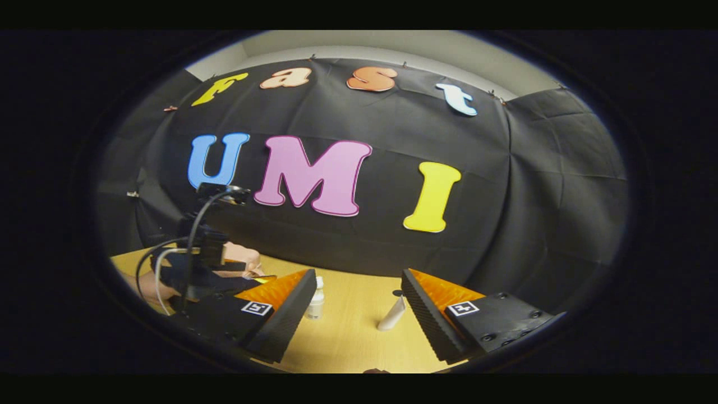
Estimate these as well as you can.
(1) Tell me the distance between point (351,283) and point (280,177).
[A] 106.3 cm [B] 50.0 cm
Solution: [B]
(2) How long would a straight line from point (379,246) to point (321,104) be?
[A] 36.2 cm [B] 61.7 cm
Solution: [B]
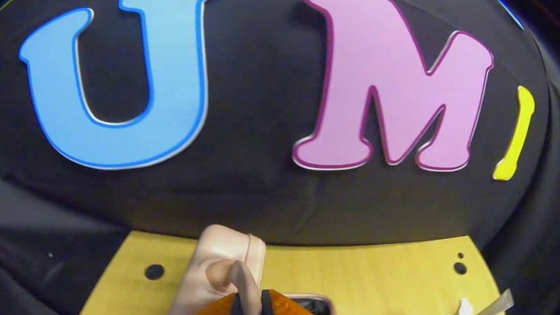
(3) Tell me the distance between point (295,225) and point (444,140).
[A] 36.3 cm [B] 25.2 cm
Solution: [A]
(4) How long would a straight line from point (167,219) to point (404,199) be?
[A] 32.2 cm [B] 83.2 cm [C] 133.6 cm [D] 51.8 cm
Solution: [D]
